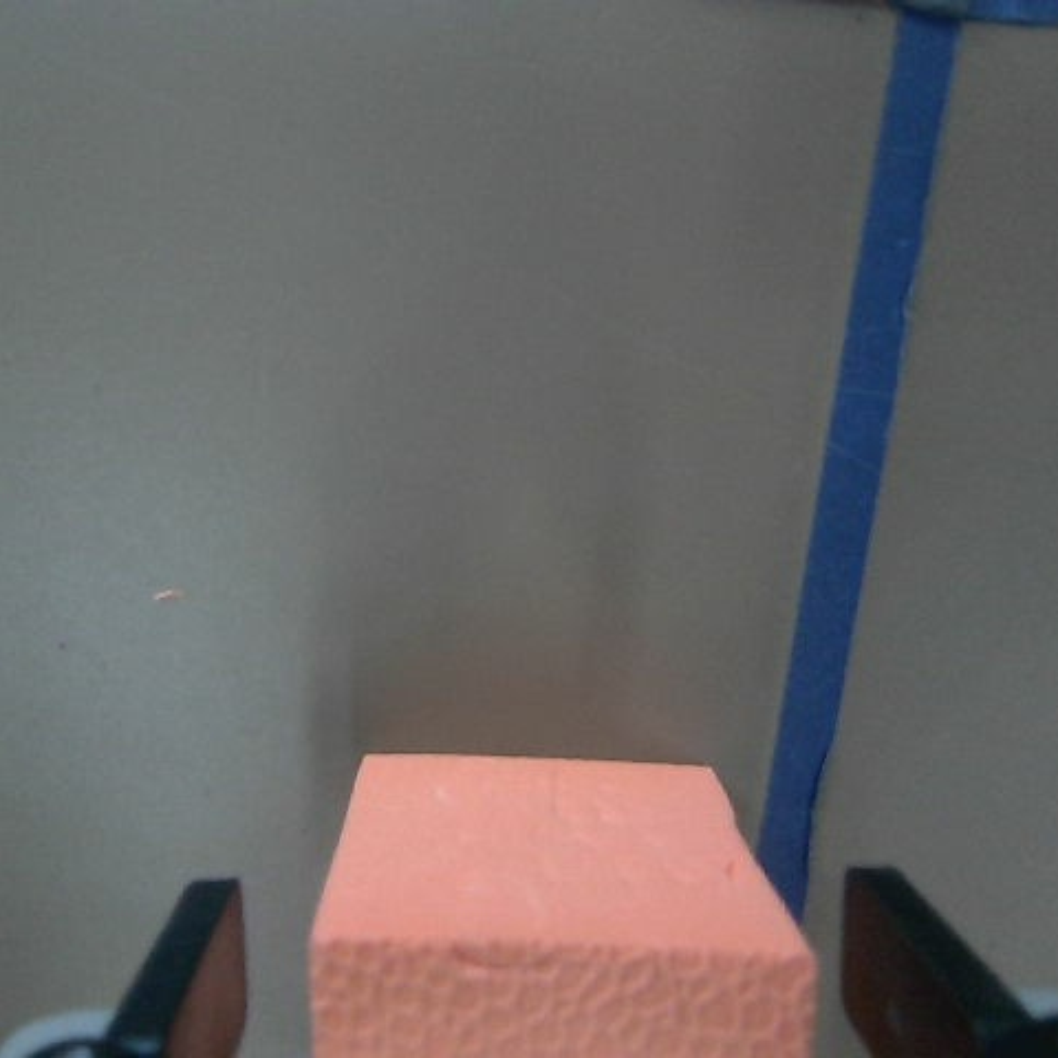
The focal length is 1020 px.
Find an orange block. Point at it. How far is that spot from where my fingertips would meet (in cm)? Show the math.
Where the fingertips would meet: pixel (537, 901), depth ≈ 16.0 cm
Orange block: pixel (523, 909), depth ≈ 12.5 cm
Ahead = object depth − fingertip depth = 12.5 − 16.0 = -3.5 cm
Right of the fingertips ≈ -0.4 cm
Down from the fingertips ≈ -1.2 cm
Distance = √(ahead² + right² + down²) = √((-3.5)² + (-0.4)² + (-1.2)²) = 3.7 cm
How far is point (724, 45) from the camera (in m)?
0.166
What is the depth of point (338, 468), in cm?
17.6
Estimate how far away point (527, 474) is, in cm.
17.5
